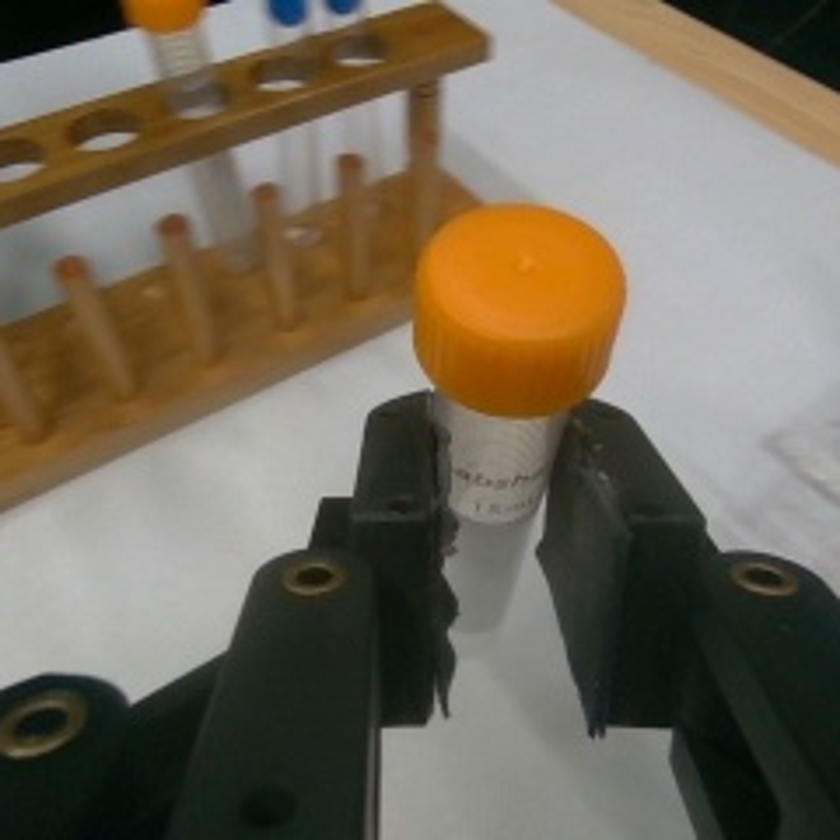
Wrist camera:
- Which way does the light wooden tube rack at pixel [5, 411] travel if it's shoved inward, toward the photo's middle, left or right?
a: right
b: left
- a
- If this photo were flipped left to right, which half would the part of the light wooden tube rack at pixel [5, 411] appear in, left or right?
a: left
b: right
- b
